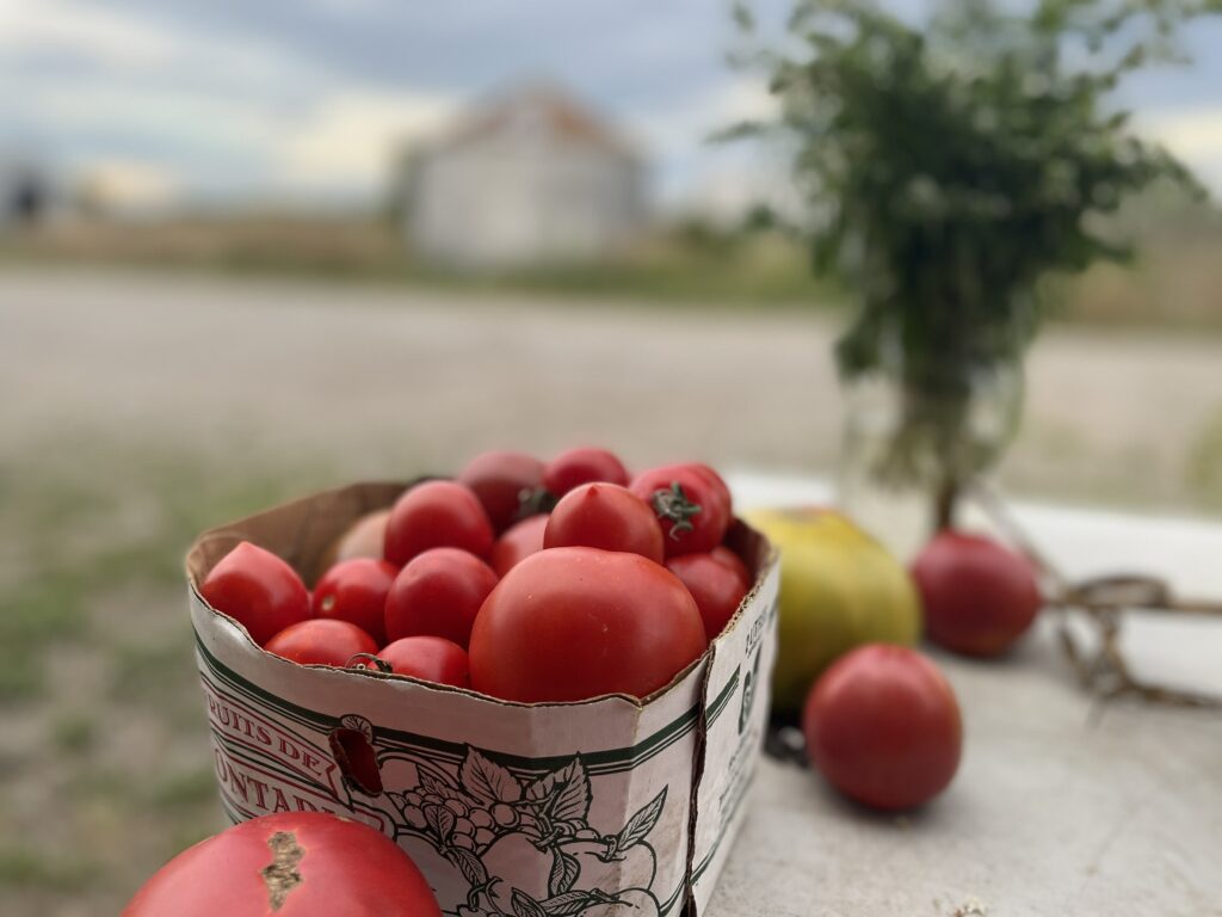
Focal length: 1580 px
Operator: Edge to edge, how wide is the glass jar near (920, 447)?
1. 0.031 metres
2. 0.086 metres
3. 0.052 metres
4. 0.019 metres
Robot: 2
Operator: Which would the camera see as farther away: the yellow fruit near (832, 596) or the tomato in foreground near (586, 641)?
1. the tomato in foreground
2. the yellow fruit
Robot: 2
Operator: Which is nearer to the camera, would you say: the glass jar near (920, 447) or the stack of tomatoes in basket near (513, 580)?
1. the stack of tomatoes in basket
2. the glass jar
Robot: 1
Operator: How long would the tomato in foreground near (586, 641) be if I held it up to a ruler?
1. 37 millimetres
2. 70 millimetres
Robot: 2
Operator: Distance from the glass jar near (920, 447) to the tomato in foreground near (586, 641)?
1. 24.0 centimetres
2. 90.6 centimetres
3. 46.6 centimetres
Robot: 3
